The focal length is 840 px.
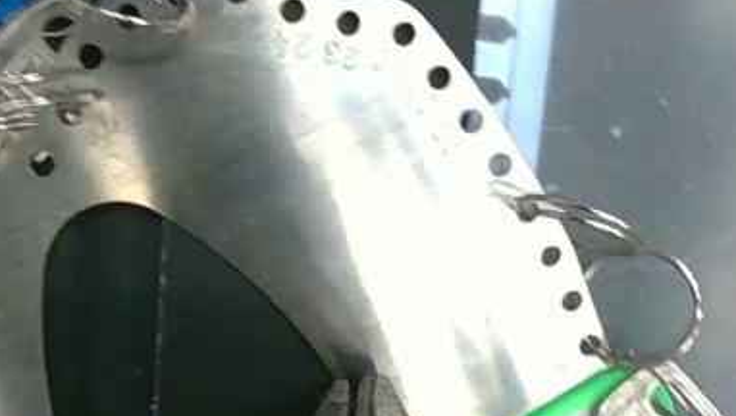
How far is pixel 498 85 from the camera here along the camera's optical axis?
0.508ft

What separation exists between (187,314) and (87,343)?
18mm

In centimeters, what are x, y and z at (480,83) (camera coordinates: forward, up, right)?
(15.4, 2.2, 2.0)

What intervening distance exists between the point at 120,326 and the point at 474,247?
2.56 inches

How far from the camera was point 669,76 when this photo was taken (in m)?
0.161

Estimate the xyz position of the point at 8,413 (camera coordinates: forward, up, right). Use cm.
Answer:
(14.3, -3.6, -6.3)

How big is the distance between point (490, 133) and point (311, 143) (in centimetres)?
3.2

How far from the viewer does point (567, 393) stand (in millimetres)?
157

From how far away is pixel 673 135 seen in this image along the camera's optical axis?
162 mm

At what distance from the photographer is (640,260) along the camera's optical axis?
6.41 inches

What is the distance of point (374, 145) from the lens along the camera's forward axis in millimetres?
148

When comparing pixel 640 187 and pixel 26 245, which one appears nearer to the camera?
pixel 26 245

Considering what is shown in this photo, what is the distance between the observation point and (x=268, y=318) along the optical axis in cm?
14.8

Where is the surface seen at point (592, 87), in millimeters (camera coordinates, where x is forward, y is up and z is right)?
(159, 22, 42)

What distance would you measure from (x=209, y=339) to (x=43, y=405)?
0.103ft

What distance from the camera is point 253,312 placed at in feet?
0.483

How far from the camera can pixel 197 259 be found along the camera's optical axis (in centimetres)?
14.6

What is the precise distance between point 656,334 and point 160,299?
0.096 m
